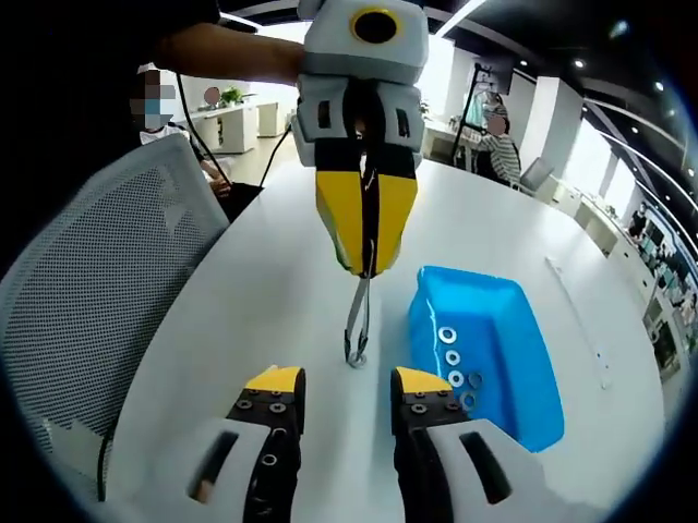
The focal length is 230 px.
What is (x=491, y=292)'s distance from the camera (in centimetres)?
20.3

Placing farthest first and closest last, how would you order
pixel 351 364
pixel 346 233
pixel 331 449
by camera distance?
pixel 351 364 → pixel 331 449 → pixel 346 233

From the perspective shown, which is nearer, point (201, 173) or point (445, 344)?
point (445, 344)

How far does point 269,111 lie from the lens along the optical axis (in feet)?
10.27

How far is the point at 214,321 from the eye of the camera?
18.4 cm

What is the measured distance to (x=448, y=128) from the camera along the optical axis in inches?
84.14

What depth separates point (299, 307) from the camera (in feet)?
0.69

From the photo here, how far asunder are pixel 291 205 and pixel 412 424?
1.124 ft

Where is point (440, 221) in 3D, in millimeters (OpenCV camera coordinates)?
(155, -78, 372)

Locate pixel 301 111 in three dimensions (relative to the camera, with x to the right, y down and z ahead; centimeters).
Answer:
(-2.7, -8.6, 10.5)

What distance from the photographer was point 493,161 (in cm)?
173.4

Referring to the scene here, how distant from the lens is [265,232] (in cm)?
28.9

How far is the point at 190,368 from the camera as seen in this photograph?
14.5 centimetres

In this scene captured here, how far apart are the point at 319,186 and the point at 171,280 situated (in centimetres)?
23.7

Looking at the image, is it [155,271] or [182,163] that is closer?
[155,271]

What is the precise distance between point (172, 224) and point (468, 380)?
0.36m

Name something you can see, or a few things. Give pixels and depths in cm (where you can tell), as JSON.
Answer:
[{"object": "tweezers", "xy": [360, 317]}, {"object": "mesh chair", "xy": [99, 293]}, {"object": "container", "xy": [485, 350], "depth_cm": 19.2}]

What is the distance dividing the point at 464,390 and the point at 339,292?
0.502 ft
